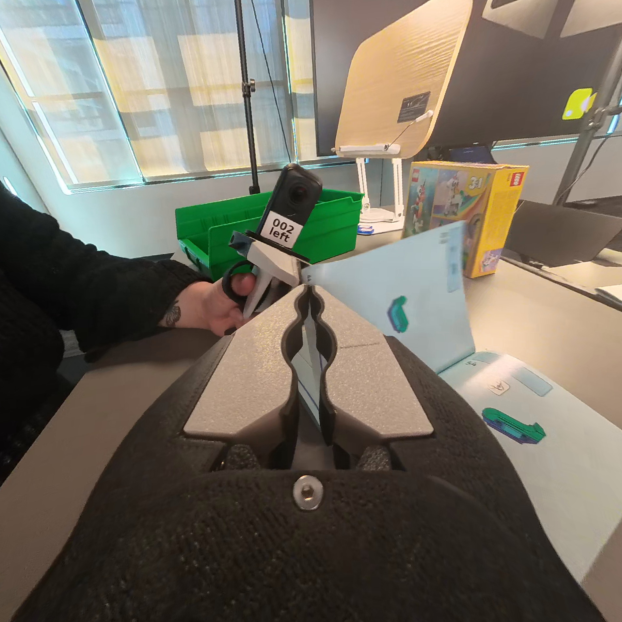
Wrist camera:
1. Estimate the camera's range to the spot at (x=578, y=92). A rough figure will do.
143 cm.
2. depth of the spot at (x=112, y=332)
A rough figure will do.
30 cm.
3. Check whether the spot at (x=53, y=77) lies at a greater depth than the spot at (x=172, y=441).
Yes.
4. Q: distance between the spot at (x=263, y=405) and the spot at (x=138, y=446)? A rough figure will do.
3 cm.
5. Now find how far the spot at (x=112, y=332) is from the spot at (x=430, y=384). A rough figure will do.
34 cm.
